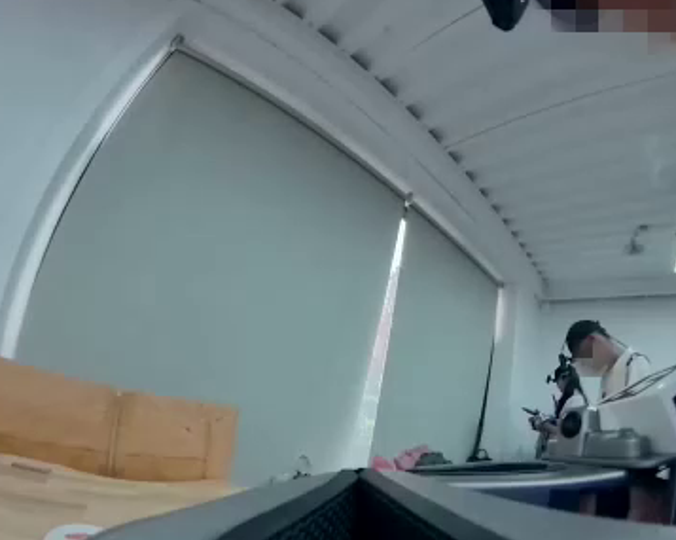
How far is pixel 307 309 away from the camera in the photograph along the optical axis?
151.6 cm

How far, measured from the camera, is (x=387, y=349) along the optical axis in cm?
180.5

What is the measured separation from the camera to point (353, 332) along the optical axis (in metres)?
1.677

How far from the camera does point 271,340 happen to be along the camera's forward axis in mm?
1357

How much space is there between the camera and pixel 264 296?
4.538ft

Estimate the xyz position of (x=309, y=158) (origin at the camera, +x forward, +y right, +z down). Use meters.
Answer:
(1.727, -0.173, -0.673)

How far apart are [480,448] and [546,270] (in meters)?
2.432

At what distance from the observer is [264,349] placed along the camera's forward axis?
4.338ft

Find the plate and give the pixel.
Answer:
(71, 539)

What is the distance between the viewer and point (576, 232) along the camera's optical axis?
244.2 cm

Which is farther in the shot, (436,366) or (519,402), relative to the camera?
(519,402)

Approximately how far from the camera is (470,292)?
2638 mm

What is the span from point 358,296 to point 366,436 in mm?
884

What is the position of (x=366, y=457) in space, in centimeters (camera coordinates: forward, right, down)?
(148.3, 15.8, 113.5)

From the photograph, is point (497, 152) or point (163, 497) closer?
point (163, 497)

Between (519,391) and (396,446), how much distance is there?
1934mm

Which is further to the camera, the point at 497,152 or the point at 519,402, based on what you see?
the point at 519,402

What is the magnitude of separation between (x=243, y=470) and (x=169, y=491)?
54.8 cm
